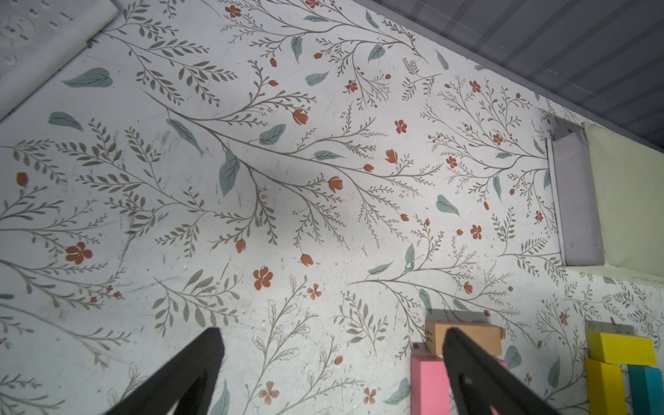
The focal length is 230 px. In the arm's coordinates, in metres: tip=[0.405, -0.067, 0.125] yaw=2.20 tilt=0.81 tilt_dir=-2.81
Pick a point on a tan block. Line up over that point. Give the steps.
Tan block: pixel (485, 333)
Spot straight below the gripper: (294, 309)
Error right in the image ≈ 0.181 m
Error up in the image ≈ -0.024 m
Image right, in the arm's axes = (cos(yaw), sin(yaw)) = (cos(2.20), sin(2.20)) = (-0.589, 0.808)
Image up, in the arm's axes = (-sin(yaw), cos(yaw)) = (-0.808, -0.589)
Move = error right × image right + error up × image up = 0.181 × (-0.589, 0.808) + (-0.024) × (-0.808, -0.589) = (-0.087, 0.160) m
Target = tip + move = (0.405, -0.067) + (-0.087, 0.160) = (0.318, 0.093) m
Distance to move = √((-0.087)² + 0.160²) = 0.182 m
Lined up before moving (within 0.02 m)? 0.182 ≥ 0.02, so no
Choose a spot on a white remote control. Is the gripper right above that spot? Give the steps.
White remote control: pixel (58, 20)
Spot straight below the gripper: (294, 309)
Error right in the image ≈ -0.194 m
Error up in the image ≈ 0.202 m
Image right, in the arm's axes = (cos(yaw), sin(yaw)) = (cos(2.20), sin(2.20)) = (-0.589, 0.808)
Image up, in the arm's axes = (-sin(yaw), cos(yaw)) = (-0.808, -0.589)
Move = error right × image right + error up × image up = -0.194 × (-0.589, 0.808) + 0.202 × (-0.808, -0.589) = (-0.049, -0.276) m
Target = tip + move = (0.405, -0.067) + (-0.049, -0.276) = (0.356, -0.343) m
Distance to move = √((-0.049)² + (-0.276)²) = 0.280 m
Lined up (within 0.02 m)? 0.280 ≥ 0.02, so no
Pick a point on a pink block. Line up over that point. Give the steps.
Pink block: pixel (430, 381)
Spot straight below the gripper: (294, 309)
Error right in the image ≈ 0.115 m
Error up in the image ≈ -0.055 m
Image right, in the arm's axes = (cos(yaw), sin(yaw)) = (cos(2.20), sin(2.20)) = (-0.589, 0.808)
Image up, in the arm's axes = (-sin(yaw), cos(yaw)) = (-0.808, -0.589)
Move = error right × image right + error up × image up = 0.115 × (-0.589, 0.808) + (-0.055) × (-0.808, -0.589) = (-0.023, 0.125) m
Target = tip + move = (0.405, -0.067) + (-0.023, 0.125) = (0.382, 0.058) m
Distance to move = √((-0.023)² + 0.125²) = 0.127 m
Lined up before moving (within 0.02 m)? 0.127 ≥ 0.02, so no
